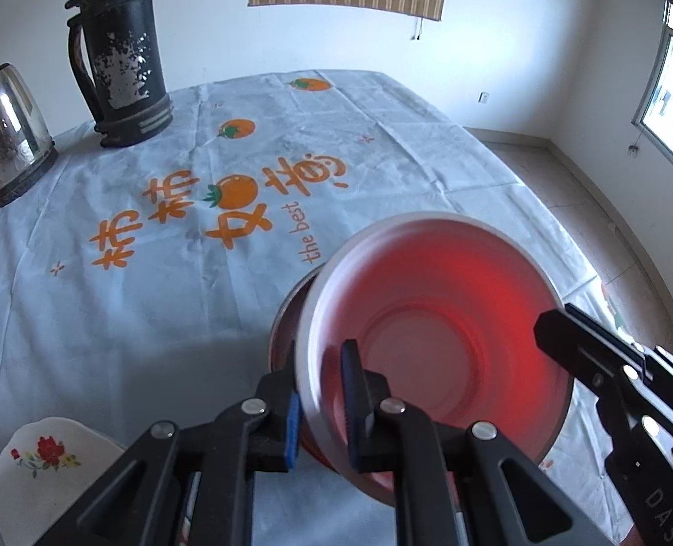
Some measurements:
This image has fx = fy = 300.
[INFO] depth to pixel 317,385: 8.9 centimeters
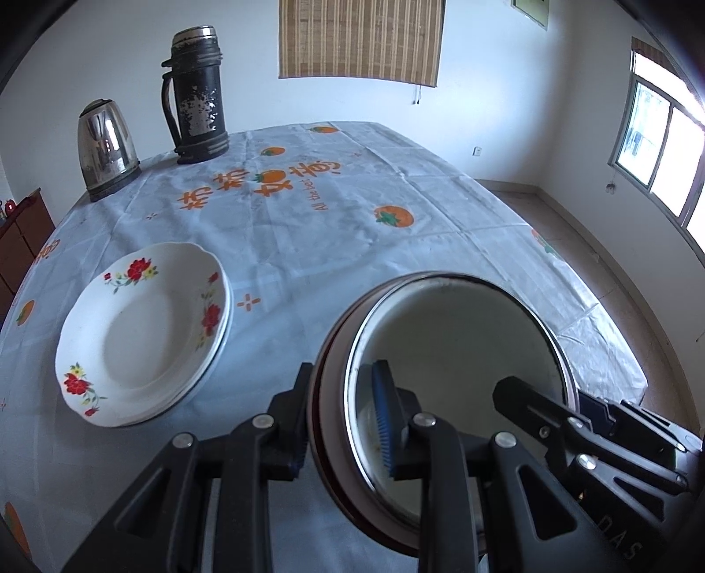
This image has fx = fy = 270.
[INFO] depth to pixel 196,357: 15.0 centimeters
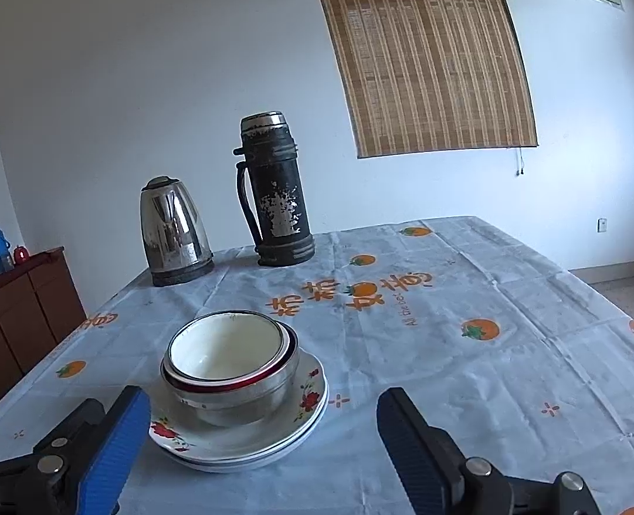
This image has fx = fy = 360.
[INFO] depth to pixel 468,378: 34.2 centimeters
